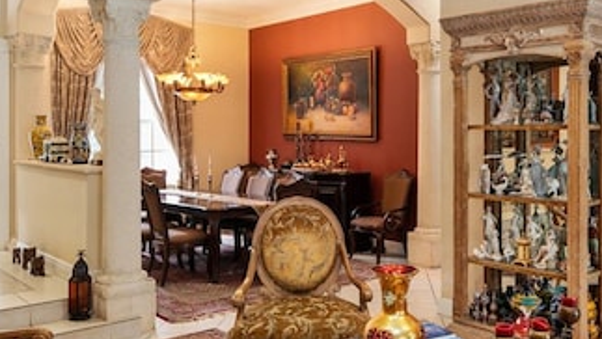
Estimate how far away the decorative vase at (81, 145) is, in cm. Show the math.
Endpoints: (80, 122), (80, 164)
Physical size ≈ 35.3 cm
Apparent size = 164 - 122 = 42 px
Focal length ≈ 620 px
Depth = focal length * physical size / apparent size = 620 * 35.3 / 42 = 521.1 cm
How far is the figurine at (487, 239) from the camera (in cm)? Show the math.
Endpoints: (488, 210), (481, 258)
Physical size ≈ 31.4 cm
Apparent size = sqrt((488 - 481)^2 + (258 - 210)^2) = 49 px
Depth = focal length * physical size / apparent size = 620 * 31.4 / 49 = 397.3 cm
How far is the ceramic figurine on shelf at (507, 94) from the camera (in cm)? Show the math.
Endpoints: (512, 70), (498, 124)
Physical size ≈ 35.9 cm
Apparent size = sqrt((512 - 498)^2 + (124 - 70)^2) = 56 px
Depth = focal length * physical size / apparent size = 620 * 35.9 / 56 = 397.5 cm
